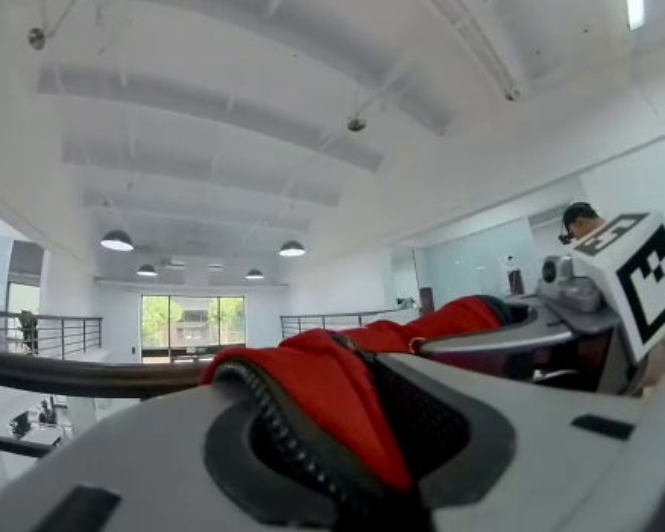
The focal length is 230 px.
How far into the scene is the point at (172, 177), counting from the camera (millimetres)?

~3539 millimetres

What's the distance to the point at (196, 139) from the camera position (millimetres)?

~3110 millimetres

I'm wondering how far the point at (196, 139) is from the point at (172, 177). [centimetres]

~92.9 centimetres

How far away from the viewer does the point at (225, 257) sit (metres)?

~6.534 metres

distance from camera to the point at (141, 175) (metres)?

~3.400 metres

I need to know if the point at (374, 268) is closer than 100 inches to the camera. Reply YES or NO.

NO

